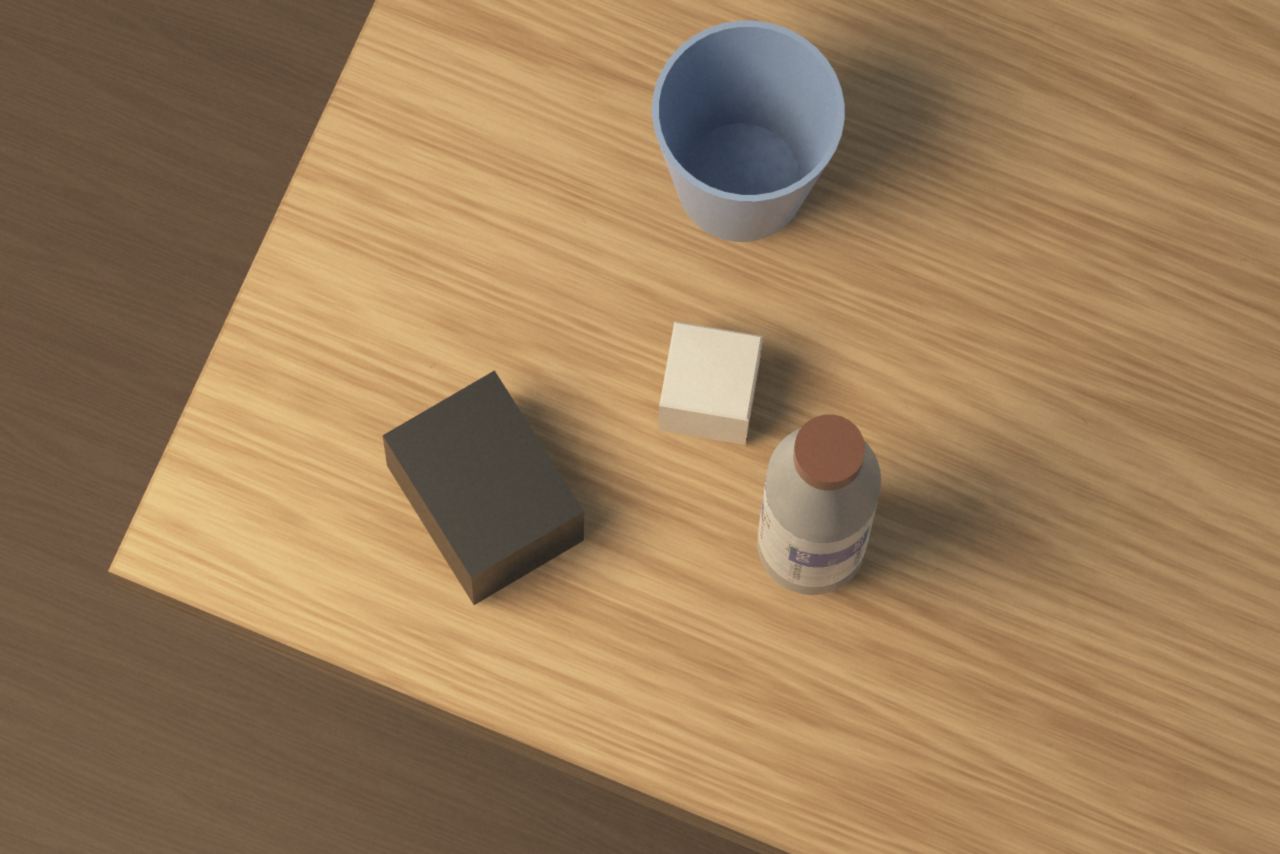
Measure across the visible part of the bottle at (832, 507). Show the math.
True span ≈ 4.8 cm
Endpoints: (764, 492), (873, 516)
Apparent span = √((873 - 764)² + (516 - 492)²) = 112 px
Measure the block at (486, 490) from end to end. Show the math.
True span ≈ 8.7 cm
Endpoints: (434, 406), (535, 568)
Apparent span = √((535 - 434)² + (568 - 406)²) = 191 px
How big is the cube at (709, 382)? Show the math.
True span ≈ 5.1 cm
Endpoints: (700, 436), (718, 329)
Apparent span = √((718 - 700)² + (436 - 329)²) = 109 px
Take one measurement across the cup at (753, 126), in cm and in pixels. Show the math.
True span ≈ 9.8 cm
Endpoints: (716, 25), (789, 221)
Apparent span = √((789 - 716)² + (221 - 25)²) = 209 px
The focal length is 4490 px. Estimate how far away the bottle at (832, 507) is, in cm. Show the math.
Depth = focal length · true span / apparent span = 4490 · 4.8 / 112 = 192.4 cm
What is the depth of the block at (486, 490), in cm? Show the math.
Depth = focal length · true span / apparent span = 4490 · 8.7 / 191 = 204.5 cm
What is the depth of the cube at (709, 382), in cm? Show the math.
Depth = focal length · true span / apparent span = 4490 · 5.1 / 109 = 210.1 cm
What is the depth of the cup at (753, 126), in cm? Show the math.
Depth = focal length · true span / apparent span = 4490 · 9.8 / 209 = 210.5 cm
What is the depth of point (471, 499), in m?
2.00
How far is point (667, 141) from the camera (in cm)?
203.3
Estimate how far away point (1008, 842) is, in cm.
200.9
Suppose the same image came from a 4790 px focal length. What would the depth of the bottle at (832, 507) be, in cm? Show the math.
Depth = focal length · true span / apparent span = 4790 · 4.8 / 112 = 205.3 cm
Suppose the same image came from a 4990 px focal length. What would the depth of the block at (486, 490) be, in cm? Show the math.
Depth = focal length · true span / apparent span = 4990 · 8.7 / 191 = 227.3 cm
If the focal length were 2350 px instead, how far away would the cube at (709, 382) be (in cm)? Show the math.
Depth = focal length · true span / apparent span = 2350 · 5.1 / 109 = 110.0 cm
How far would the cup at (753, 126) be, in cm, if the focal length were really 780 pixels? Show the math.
Depth = focal length · true span / apparent span = 780 · 9.8 / 209 = 36.6 cm
